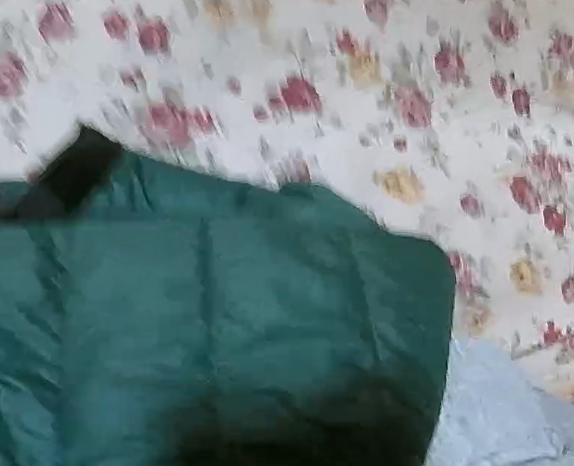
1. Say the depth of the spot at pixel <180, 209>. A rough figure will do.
21 centimetres
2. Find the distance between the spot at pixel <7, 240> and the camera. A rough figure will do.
15 centimetres
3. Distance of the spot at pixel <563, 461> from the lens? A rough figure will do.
18 centimetres
